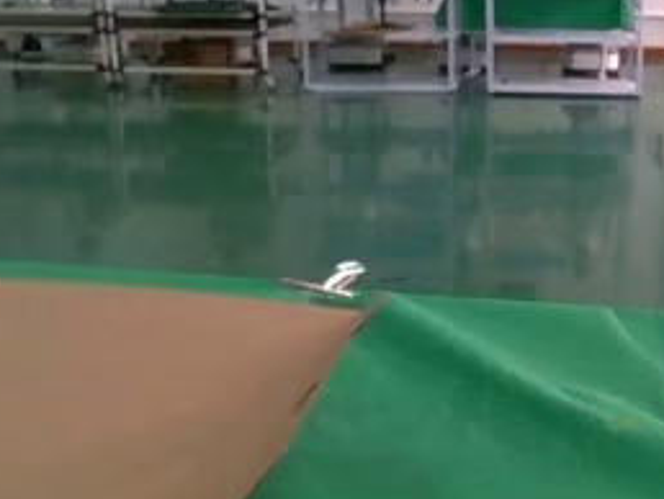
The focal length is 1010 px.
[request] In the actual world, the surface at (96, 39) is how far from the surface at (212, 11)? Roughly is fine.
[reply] 0.82 m
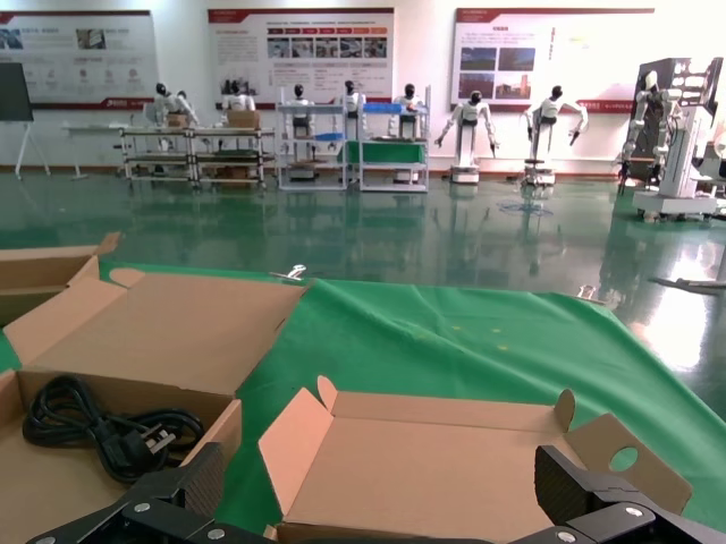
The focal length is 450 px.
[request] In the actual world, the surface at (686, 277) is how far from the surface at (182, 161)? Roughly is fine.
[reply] 5.36 m
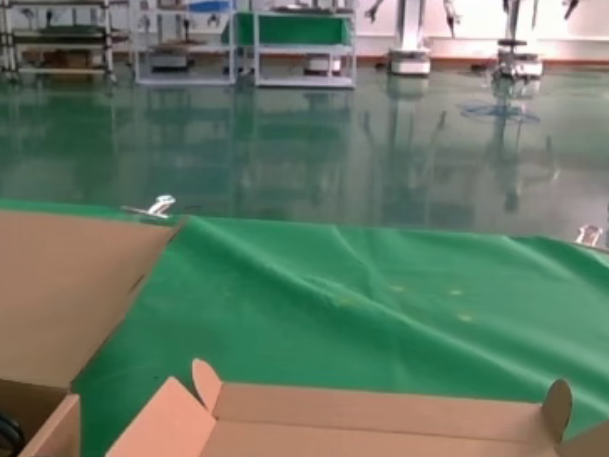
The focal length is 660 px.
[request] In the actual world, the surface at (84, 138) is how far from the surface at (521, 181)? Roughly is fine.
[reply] 2.45 m
